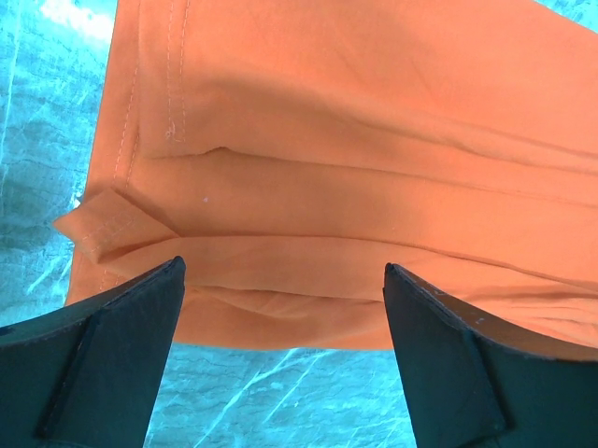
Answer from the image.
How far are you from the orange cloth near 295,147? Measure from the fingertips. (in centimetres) 6.9 centimetres
